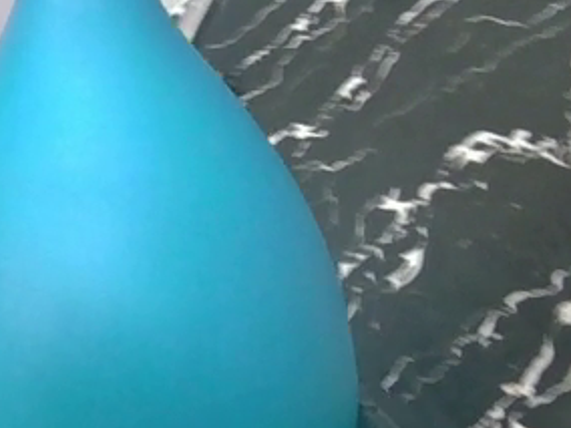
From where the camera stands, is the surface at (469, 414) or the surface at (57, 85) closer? surface at (57, 85)
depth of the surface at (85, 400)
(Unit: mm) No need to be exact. 90
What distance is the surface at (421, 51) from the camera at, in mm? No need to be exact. 539
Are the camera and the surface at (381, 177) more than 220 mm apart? Yes.
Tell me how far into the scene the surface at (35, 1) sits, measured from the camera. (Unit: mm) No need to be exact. 95
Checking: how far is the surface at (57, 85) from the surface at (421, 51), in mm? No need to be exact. 465
